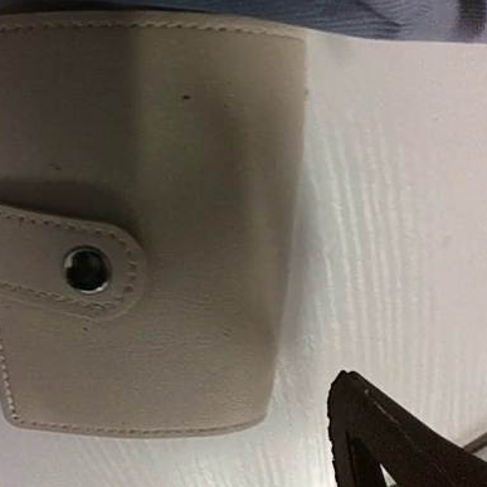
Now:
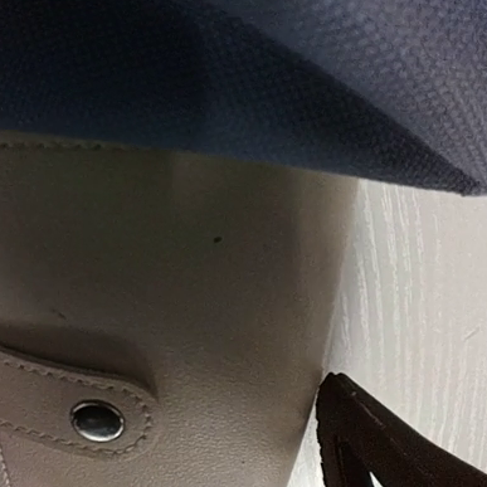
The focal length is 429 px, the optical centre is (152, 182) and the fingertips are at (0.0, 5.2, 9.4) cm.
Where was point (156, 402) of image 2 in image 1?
[140, 249]
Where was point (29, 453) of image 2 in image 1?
[24, 324]
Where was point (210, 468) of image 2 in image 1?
[195, 340]
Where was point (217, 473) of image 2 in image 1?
[201, 347]
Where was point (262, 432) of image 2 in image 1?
[240, 299]
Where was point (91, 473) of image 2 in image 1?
[82, 347]
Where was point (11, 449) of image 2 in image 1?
[8, 322]
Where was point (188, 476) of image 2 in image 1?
[173, 349]
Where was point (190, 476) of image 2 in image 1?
[176, 349]
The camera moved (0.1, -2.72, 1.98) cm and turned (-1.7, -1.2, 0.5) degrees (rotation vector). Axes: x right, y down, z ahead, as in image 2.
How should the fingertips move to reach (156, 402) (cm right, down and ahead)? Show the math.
In image 1: (140, 249)
Lens distortion: too large to triangulate
Estimated depth ~ 7.0 cm
Right of the camera ~ 0.1 cm
Down from the camera ~ 4.0 cm
Offset = (right, down, depth) - fingertips = (0.1, 4.0, 7.0) - (0.0, 5.2, 9.4) = (0.1, -1.2, -2.4) cm
Between the fingers? no
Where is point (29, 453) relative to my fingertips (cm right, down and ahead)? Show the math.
In image 1: (24, 324)
Lens distortion: too large to triangulate
Estimated depth ~ 7.5 cm
Right of the camera ~ -2.6 cm
Down from the camera ~ 5.7 cm
Offset = (right, down, depth) - fingertips = (-2.6, 5.7, 7.5) - (0.0, 5.2, 9.4) = (-2.6, 0.5, -1.9) cm
Between the fingers? maybe
